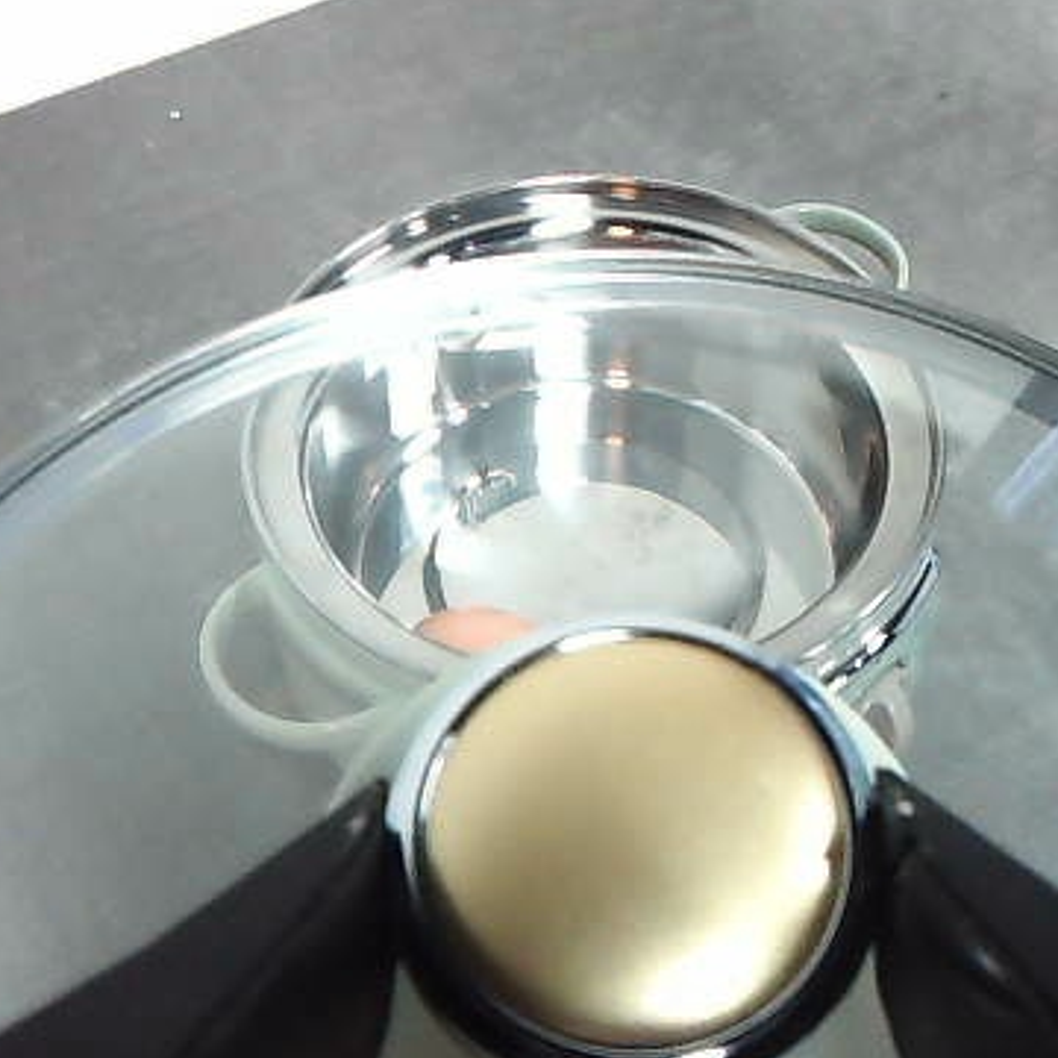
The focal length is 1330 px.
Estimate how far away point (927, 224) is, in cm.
71.6
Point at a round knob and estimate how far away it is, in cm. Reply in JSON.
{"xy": [642, 818], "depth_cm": 11.3}
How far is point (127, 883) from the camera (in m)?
0.49
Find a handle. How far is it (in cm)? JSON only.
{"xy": [836, 221], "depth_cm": 53.4}
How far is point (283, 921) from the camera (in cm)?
9.8
